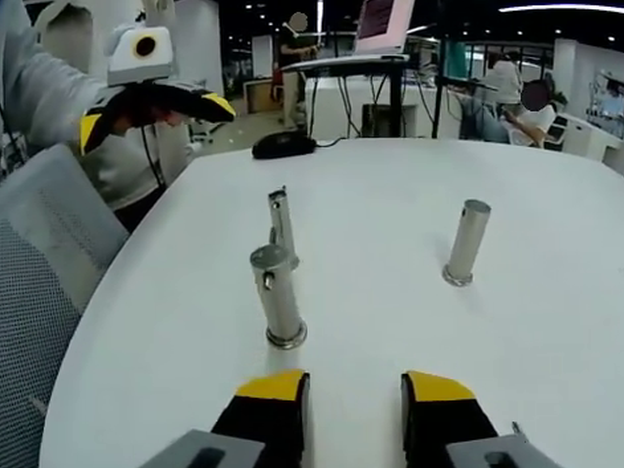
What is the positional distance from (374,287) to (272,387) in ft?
0.408

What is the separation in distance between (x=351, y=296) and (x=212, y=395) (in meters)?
0.117

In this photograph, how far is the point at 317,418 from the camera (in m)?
0.123

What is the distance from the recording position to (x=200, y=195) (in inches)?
14.56

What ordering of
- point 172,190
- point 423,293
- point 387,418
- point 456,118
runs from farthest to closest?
point 456,118 → point 172,190 → point 423,293 → point 387,418

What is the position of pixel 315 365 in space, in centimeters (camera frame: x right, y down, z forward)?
(0.1, 7.7, 15.1)

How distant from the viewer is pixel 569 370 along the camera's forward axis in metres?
0.108

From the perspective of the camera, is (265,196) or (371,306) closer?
(371,306)

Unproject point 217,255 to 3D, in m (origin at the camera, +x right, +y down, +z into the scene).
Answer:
(-0.088, 0.019, 0.250)

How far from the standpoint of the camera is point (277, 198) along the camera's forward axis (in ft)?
0.632

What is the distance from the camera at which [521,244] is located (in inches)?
8.83

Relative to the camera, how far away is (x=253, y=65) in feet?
15.038

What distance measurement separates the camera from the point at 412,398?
8.3 centimetres

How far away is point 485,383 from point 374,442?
0.074 metres

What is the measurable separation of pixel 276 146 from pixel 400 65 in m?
0.359

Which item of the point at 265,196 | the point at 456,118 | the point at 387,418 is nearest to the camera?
the point at 387,418

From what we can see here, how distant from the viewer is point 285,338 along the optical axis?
0.162 m

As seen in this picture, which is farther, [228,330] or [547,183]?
[547,183]

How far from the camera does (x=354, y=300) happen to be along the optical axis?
0.192m

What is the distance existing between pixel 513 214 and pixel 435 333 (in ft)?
0.717

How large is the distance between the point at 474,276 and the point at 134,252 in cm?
34.0

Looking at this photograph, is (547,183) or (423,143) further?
(423,143)

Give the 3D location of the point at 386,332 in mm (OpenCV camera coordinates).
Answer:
(47, 62, 166)
